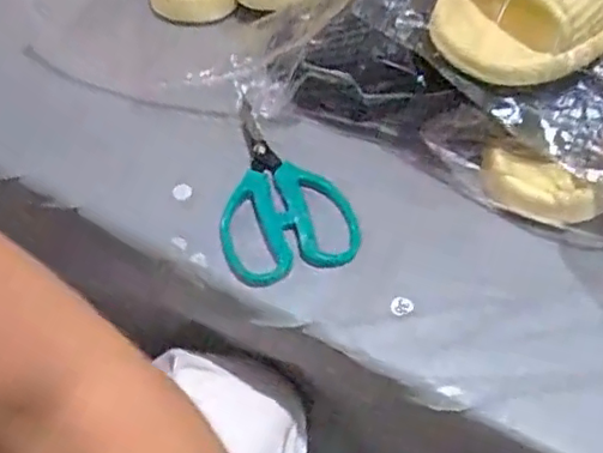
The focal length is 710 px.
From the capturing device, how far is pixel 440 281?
0.432 metres

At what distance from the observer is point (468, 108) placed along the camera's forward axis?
43.7 cm

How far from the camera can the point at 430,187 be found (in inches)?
18.88

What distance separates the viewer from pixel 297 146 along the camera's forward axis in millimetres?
513

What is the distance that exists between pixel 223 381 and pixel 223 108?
200mm

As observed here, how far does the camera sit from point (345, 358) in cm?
42.1

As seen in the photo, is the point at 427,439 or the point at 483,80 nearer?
the point at 483,80

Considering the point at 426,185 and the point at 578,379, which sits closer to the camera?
the point at 578,379

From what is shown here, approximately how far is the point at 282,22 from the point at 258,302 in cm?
22.3

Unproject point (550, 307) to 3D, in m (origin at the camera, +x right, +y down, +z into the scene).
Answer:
(0.147, 0.047, 0.422)

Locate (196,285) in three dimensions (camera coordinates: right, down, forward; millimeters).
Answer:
(-68, 38, 459)

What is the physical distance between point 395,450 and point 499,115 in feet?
0.818

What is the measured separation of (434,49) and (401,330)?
0.169 metres

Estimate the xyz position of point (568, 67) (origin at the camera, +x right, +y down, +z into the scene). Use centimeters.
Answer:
(15.7, -9.3, 41.7)

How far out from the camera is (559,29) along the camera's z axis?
40.1 centimetres

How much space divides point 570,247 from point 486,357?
9.4 centimetres

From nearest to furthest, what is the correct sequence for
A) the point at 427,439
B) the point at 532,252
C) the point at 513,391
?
the point at 513,391
the point at 532,252
the point at 427,439

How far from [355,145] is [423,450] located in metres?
0.219

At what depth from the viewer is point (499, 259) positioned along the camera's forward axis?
0.441 metres

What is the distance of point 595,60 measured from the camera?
42.9 cm

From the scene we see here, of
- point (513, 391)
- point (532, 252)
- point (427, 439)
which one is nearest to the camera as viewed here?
point (513, 391)

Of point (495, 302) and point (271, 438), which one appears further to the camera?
point (271, 438)

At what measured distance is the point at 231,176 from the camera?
1.857 ft
